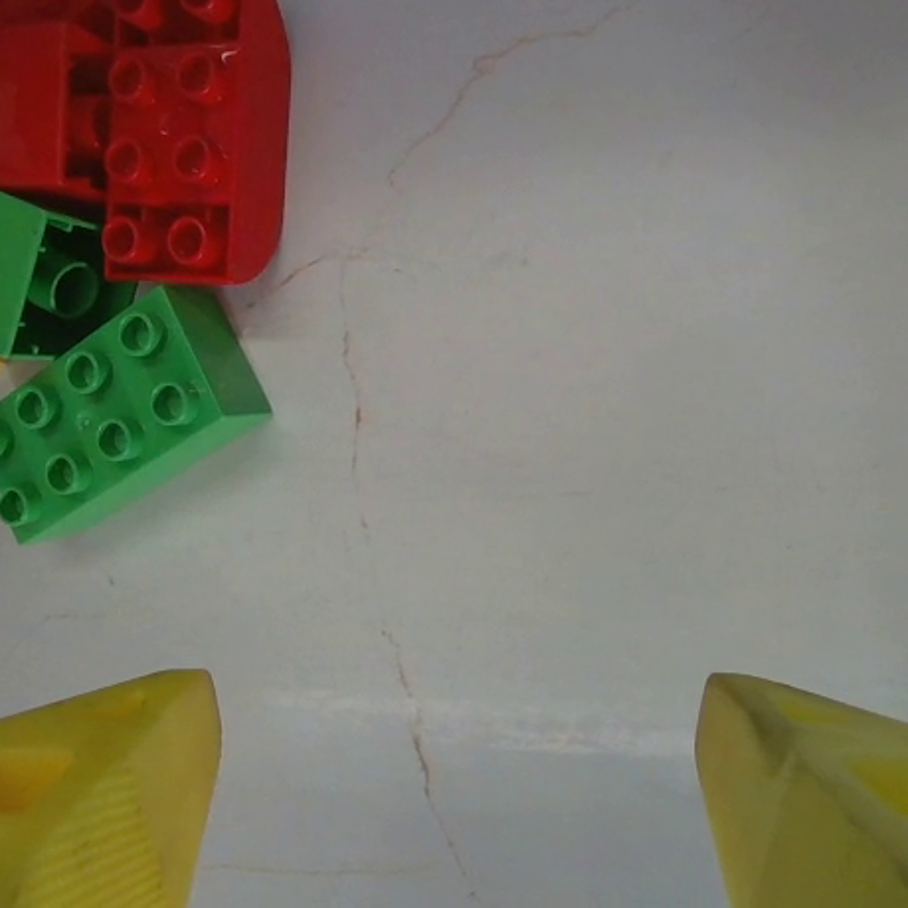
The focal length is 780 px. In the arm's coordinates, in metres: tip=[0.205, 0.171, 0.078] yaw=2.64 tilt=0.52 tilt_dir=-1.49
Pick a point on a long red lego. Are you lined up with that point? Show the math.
Long red lego: at (200, 72)
Where the gripper would land: (557, 587)
Gap right in the image ~ -0.066 m
Gap up in the image ~ 0.102 m
Image right, in the arm's axes = (cos(yaw), sin(yaw)) = (cos(2.64), sin(2.64)) = (-0.877, 0.481)
Image up, in the arm's axes = (-sin(yaw), cos(yaw)) = (-0.481, -0.877)
Move = gap right * image right + gap up * image up = -0.066 * (-0.877, 0.481) + 0.102 * (-0.481, -0.877) = (0.009, -0.121) m
Target = tip + move = (0.205, 0.171) + (0.009, -0.121) = (0.214, 0.050) m
Length of the move = sqrt(0.009**2 + (-0.121)**2) = 0.121 m
Lined up (within 0.02 m)? 0.121 >= 0.02, so no
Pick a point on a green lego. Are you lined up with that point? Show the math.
Green lego: at (20, 266)
Where the gripper would land: (557, 587)
Gap right in the image ~ -0.103 m
Gap up in the image ~ 0.065 m
Image right, in the arm's axes = (cos(yaw), sin(yaw)) = (cos(2.64), sin(2.64)) = (-0.877, 0.481)
Image up, in the arm's axes = (-sin(yaw), cos(yaw)) = (-0.481, -0.877)
Move = gap right * image right + gap up * image up = -0.103 * (-0.877, 0.481) + 0.065 * (-0.481, -0.877) = (0.059, -0.107) m
Target = tip + move = (0.205, 0.171) + (0.059, -0.107) = (0.264, 0.064) m
Length of the move = sqrt(0.059**2 + (-0.107)**2) = 0.122 m
Lined up (within 0.02 m)? 0.122 >= 0.02, so no
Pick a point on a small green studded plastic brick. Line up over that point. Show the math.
Small green studded plastic brick: at (161, 388)
Where the gripper would land: (557, 587)
Gap right in the image ~ -0.075 m
Gap up in the image ~ 0.040 m
Image right, in the arm's axes = (cos(yaw), sin(yaw)) = (cos(2.64), sin(2.64)) = (-0.877, 0.481)
Image up, in the arm's axes = (-sin(yaw), cos(yaw)) = (-0.481, -0.877)
Move = gap right * image right + gap up * image up = -0.075 * (-0.877, 0.481) + 0.040 * (-0.481, -0.877) = (0.047, -0.071) m
Target = tip + move = (0.205, 0.171) + (0.047, -0.071) = (0.252, 0.100) m
Length of the move = sqrt(0.047**2 + (-0.071)**2) = 0.085 m
Already lined up (within 0.02 m)? 0.085 >= 0.02, so no
